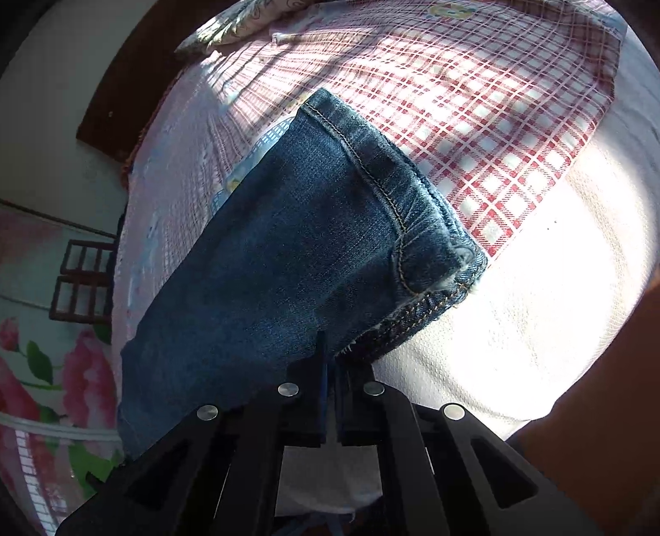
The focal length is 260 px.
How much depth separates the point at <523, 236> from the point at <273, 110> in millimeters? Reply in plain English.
Measured from the camera, the point at <273, 110> sits behind the point at <523, 236> by 132 mm.
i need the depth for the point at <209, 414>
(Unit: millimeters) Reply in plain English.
The z-distance from the camera to the point at <209, 414> is 62 mm.
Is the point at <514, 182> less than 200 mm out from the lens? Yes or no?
yes
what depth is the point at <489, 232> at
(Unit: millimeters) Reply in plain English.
The point at <489, 232> is at a depth of 94 mm.
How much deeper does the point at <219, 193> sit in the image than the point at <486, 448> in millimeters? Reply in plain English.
In this image, the point at <219, 193> is behind the point at <486, 448> by roughly 183 mm.
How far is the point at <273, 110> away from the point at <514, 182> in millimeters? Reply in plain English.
The direct distance between the point at <273, 110> and the point at <514, 182> works out to 222 mm.
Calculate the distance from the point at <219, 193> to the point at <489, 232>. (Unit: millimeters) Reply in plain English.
The actual distance between the point at <219, 193> and the point at <489, 232> is close to 231 mm.
